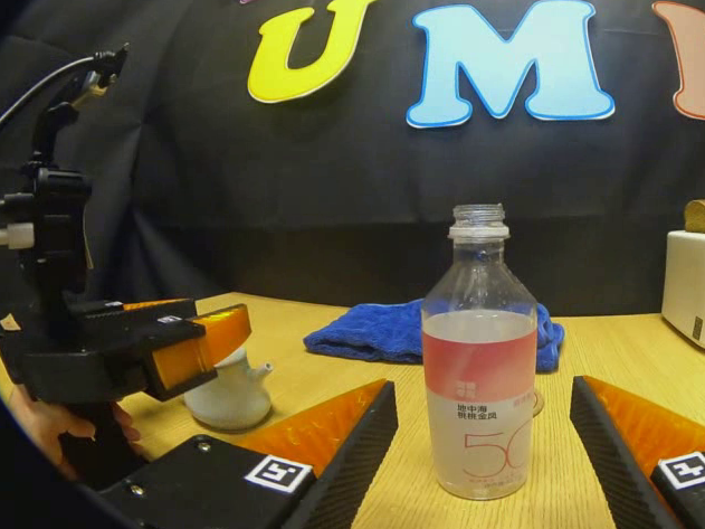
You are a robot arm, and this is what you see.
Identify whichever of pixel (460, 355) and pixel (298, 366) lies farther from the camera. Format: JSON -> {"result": "pixel (298, 366)"}
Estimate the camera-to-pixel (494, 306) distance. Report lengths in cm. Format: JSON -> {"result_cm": 14.7}
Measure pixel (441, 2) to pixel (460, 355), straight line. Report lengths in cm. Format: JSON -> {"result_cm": 68.0}
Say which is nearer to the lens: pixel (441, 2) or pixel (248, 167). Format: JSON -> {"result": "pixel (441, 2)"}
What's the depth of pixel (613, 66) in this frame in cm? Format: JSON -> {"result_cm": 36.9}
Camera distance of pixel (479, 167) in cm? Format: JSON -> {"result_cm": 50.4}
